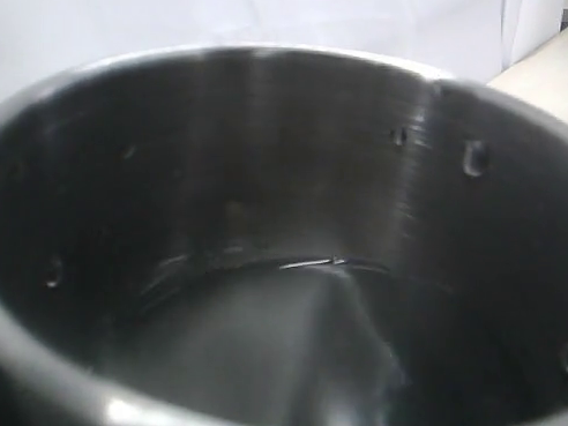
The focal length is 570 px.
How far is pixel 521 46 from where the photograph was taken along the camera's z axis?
30.06 inches

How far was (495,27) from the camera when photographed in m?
0.71

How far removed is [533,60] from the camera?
0.77 metres

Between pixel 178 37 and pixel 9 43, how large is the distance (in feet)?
0.38

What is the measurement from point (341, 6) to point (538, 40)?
0.43 m

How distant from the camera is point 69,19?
0.35m

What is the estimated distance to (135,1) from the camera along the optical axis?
0.37 meters

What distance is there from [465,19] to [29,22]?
49.9 cm

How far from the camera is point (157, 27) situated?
15.29 inches

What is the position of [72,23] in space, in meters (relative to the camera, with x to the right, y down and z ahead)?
(-0.130, -0.117, 0.348)

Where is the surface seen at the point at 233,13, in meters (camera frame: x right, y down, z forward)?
(-0.039, -0.154, 0.429)

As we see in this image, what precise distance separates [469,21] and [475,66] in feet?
0.21

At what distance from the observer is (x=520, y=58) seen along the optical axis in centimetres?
77.3

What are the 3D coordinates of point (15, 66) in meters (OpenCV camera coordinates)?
(-0.156, -0.086, 0.332)

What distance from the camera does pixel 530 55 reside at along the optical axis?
78.7cm

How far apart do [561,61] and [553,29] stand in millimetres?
95

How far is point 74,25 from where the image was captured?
1.146 feet

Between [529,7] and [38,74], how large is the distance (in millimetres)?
645
